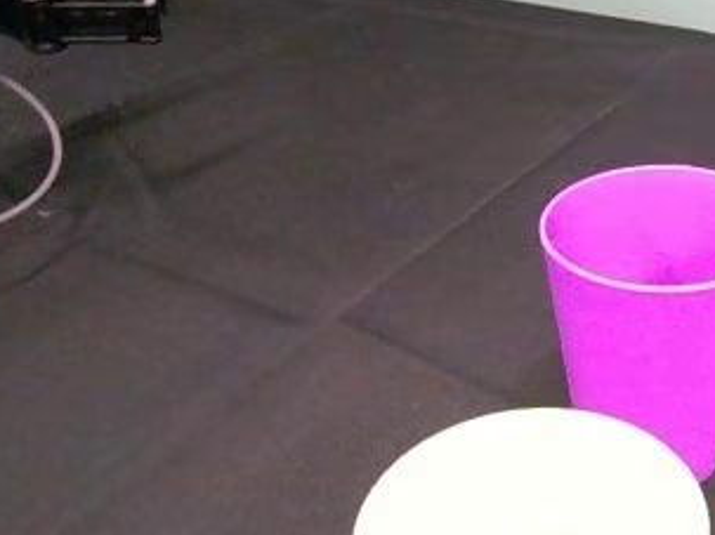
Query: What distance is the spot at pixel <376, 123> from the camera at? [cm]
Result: 51.8 cm
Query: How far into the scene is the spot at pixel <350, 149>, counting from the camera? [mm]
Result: 494 mm
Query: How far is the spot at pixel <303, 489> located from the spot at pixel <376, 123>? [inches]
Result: 10.7 in
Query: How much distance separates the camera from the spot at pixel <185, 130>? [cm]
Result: 54.5 cm
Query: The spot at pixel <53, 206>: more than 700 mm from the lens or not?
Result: no
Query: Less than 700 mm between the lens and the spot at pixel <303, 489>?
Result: yes
